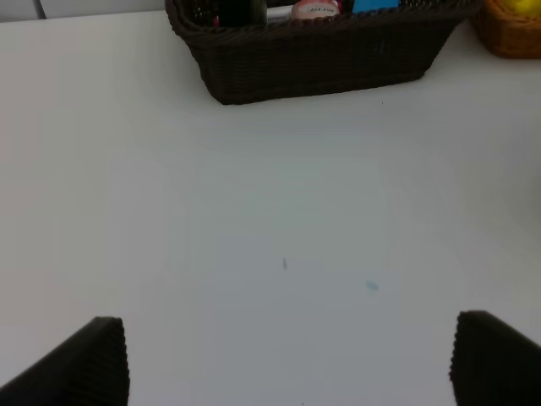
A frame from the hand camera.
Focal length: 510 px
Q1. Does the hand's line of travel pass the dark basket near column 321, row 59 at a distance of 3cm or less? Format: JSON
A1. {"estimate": false}

